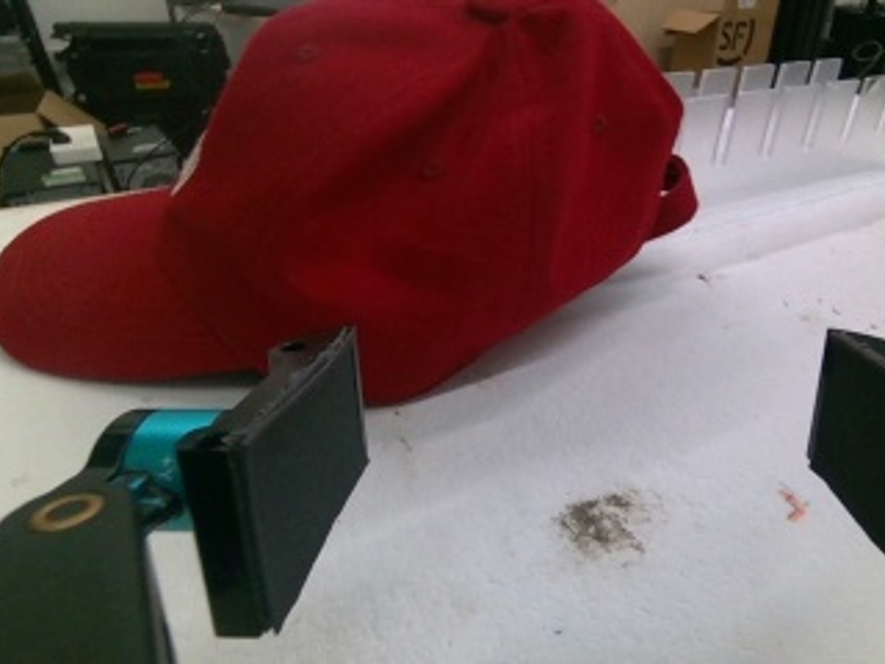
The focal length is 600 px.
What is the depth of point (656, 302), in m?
0.265
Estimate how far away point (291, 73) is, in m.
0.187
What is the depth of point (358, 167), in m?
0.182
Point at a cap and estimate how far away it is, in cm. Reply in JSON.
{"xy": [385, 181], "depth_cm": 18.7}
